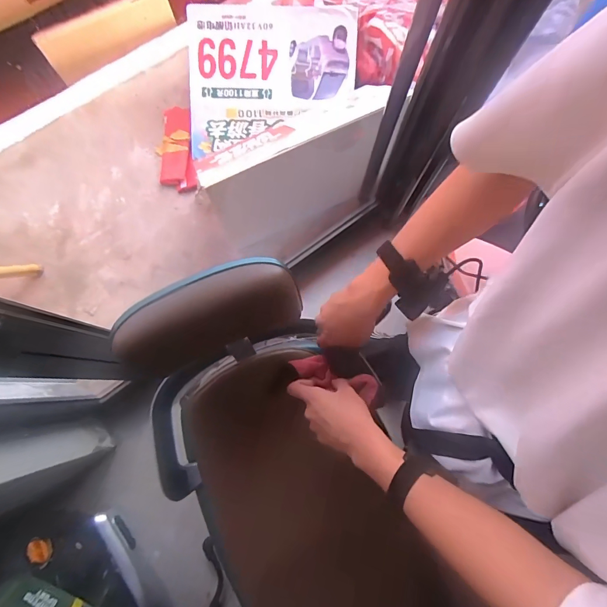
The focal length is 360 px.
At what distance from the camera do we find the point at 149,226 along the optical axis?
1.630m

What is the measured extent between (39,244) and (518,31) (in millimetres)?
1897

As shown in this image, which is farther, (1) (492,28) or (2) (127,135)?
(2) (127,135)

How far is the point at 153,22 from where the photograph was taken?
6.493 feet

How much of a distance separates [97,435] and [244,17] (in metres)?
1.803

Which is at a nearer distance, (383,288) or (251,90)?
(383,288)

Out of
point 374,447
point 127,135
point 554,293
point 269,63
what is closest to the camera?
point 554,293

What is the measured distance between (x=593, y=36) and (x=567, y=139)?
0.066 metres

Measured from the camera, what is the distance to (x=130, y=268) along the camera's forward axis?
5.206 feet

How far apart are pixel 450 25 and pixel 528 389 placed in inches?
37.19

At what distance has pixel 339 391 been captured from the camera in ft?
1.720

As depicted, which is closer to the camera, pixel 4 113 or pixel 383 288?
pixel 383 288

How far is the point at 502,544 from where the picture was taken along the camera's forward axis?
314 mm

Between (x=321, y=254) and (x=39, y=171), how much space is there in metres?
1.428

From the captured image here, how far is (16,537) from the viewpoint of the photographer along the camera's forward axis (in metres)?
0.994

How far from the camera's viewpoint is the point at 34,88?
206.5 centimetres

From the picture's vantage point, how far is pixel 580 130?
24.6 centimetres

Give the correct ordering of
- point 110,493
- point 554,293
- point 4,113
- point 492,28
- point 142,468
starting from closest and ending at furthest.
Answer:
point 554,293 → point 492,28 → point 110,493 → point 142,468 → point 4,113

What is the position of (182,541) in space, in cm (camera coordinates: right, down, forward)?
(-47.3, 93.6, 140.3)

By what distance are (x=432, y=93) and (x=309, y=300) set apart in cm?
85.8

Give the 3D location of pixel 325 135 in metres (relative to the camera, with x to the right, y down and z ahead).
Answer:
(0.080, -0.599, 1.272)

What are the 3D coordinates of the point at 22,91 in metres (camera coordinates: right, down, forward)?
(-1.608, -1.211, 2.046)

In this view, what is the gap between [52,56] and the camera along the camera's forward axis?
1.989 metres
